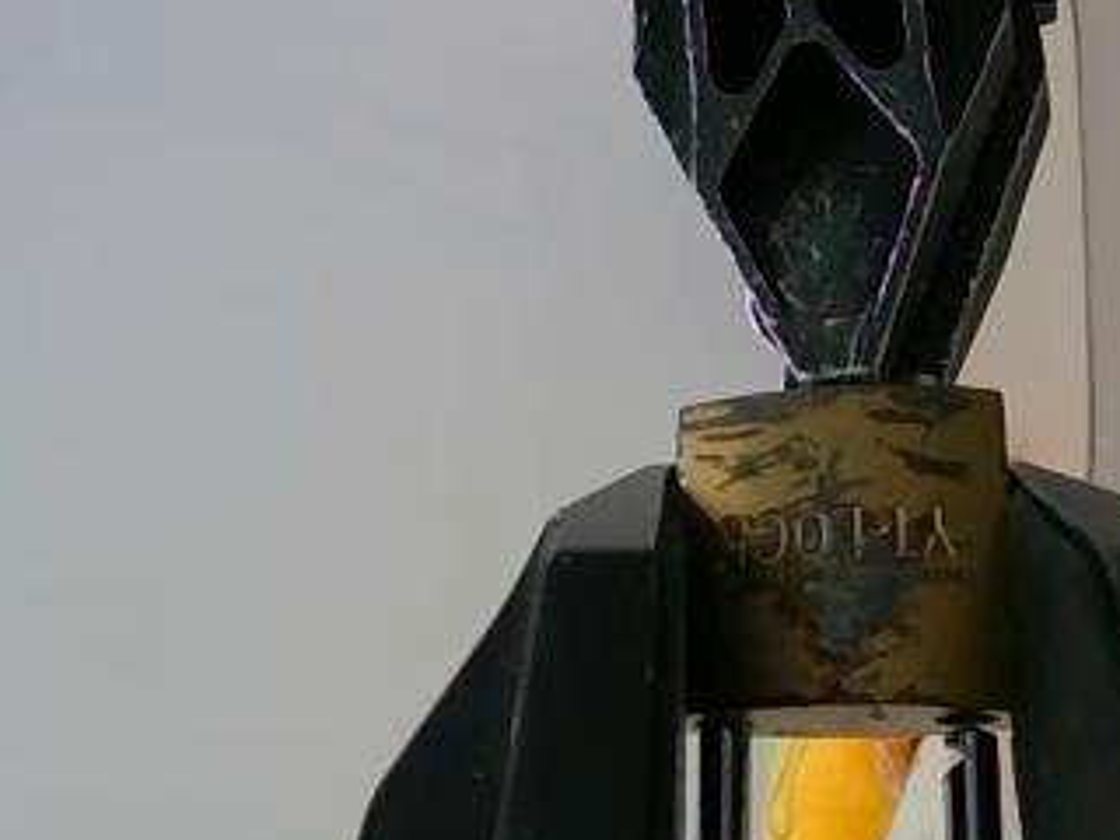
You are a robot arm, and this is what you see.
Give the pixel coordinates of a brass padlock.
x=838, y=551
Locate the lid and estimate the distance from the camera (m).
Lid not found.
